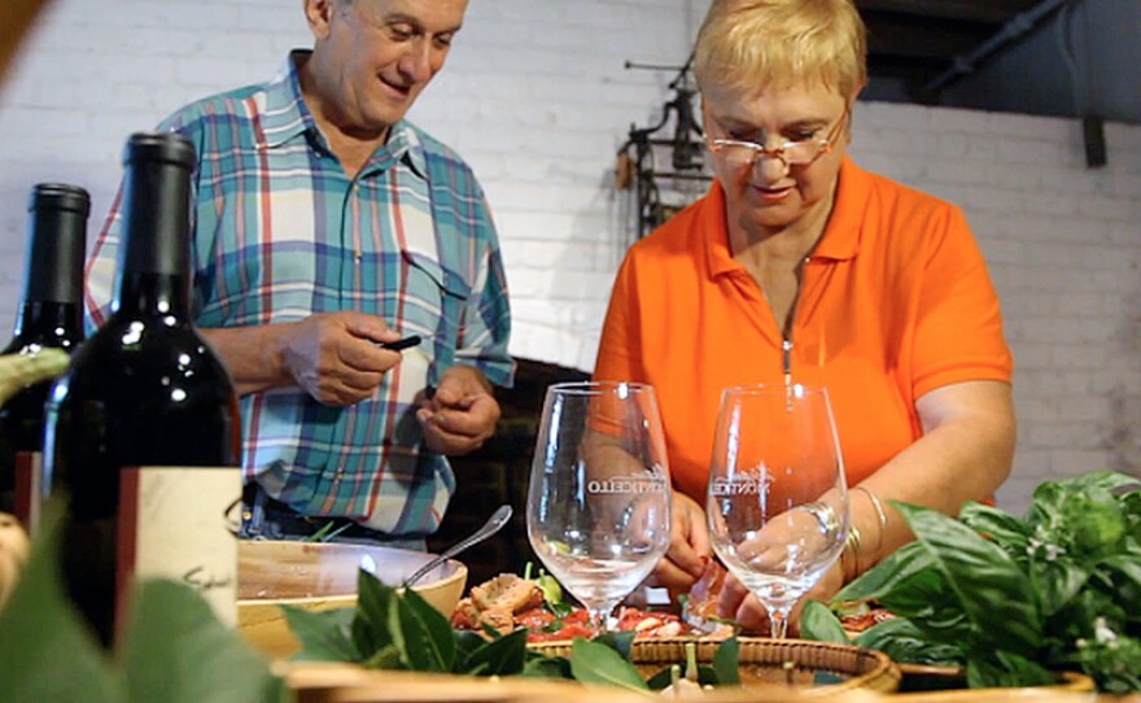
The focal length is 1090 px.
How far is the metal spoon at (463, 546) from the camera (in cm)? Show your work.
Edge pixels: (408, 588), (513, 509)
True size across the line of sight ≈ 9.6 cm
Size in pixels = sqrt((513 - 408)^2 + (588 - 509)^2) = 131 px
Distance from the camera = focal length * true size / size in pixels = 1090 * 9.6 / 131 = 79.9 cm
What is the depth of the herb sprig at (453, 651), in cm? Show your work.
Edge pixels: (282, 609), (738, 668)
True size across the line of sight ≈ 15.0 cm
Size in pixels = sqrt((738 - 282)^2 + (668 - 609)^2) = 460 px
Distance from the camera = focal length * true size / size in pixels = 1090 * 15.0 / 460 = 35.5 cm
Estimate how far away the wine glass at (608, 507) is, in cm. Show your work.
Edge pixels: (598, 382), (598, 632)
True size across the line of sight ≈ 15.7 cm
Size in pixels = 632 - 382 = 250 px
Distance from the camera = focal length * true size / size in pixels = 1090 * 15.7 / 250 = 68.5 cm
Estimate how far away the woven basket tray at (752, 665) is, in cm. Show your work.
Edge pixels: (534, 649), (899, 669)
True size across the line of sight ≈ 14.1 cm
Size in pixels = sqrt((899 - 534)^2 + (669 - 649)^2) = 366 px
Distance from the camera = focal length * true size / size in pixels = 1090 * 14.1 / 366 = 42.0 cm
